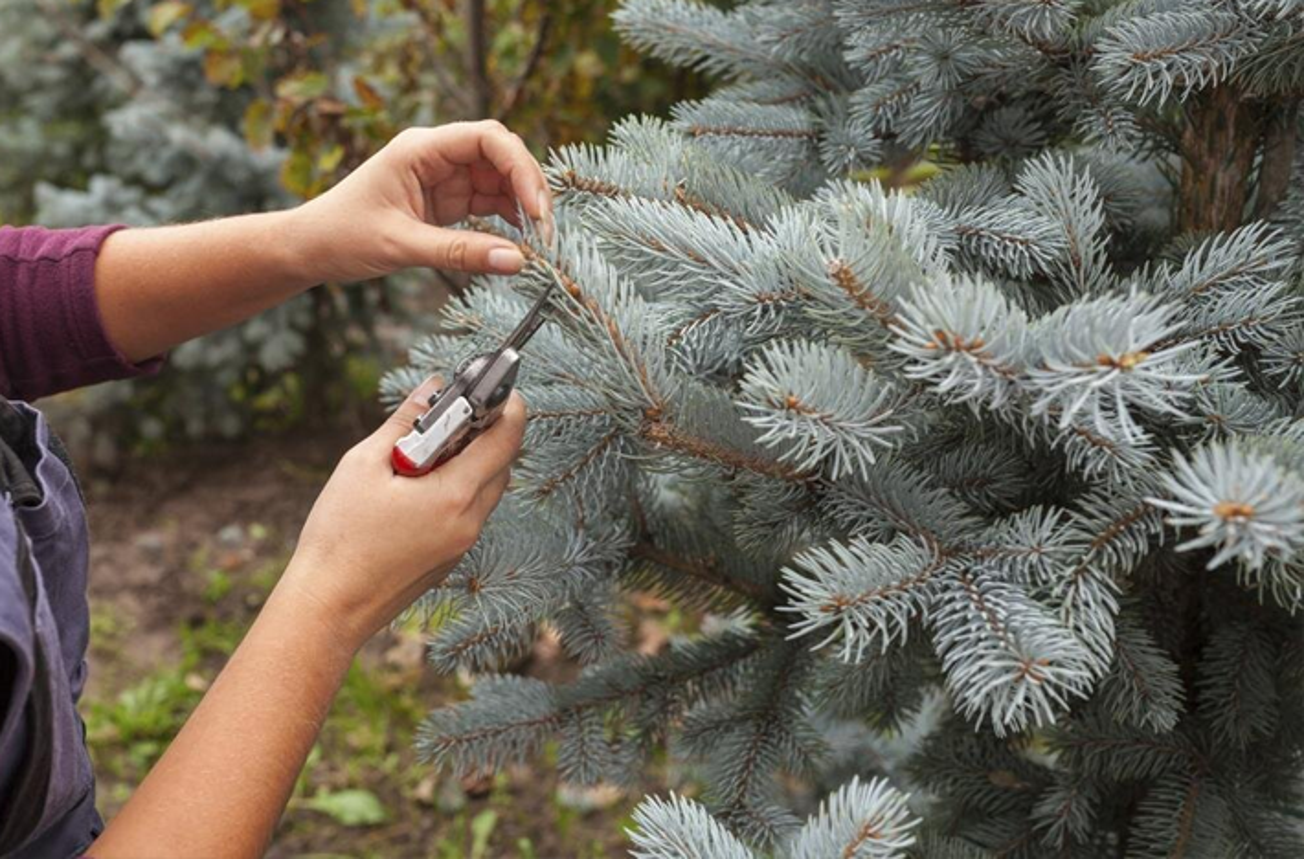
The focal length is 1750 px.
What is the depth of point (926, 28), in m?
1.020
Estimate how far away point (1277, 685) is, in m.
1.054
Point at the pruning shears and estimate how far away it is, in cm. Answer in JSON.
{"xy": [471, 395], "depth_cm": 90.1}
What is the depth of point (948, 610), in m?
0.865
